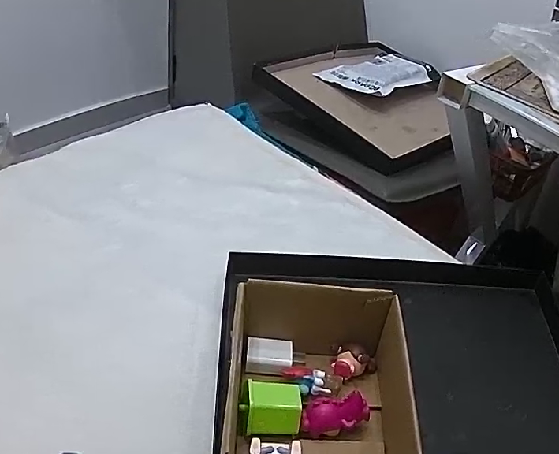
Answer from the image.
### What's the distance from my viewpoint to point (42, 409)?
522 millimeters

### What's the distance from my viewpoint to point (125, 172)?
880 millimeters

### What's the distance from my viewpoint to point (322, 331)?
579 millimeters

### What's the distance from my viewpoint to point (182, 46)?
1979 millimeters

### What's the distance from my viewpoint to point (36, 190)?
829 millimeters

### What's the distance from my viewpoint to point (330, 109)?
1072 millimeters

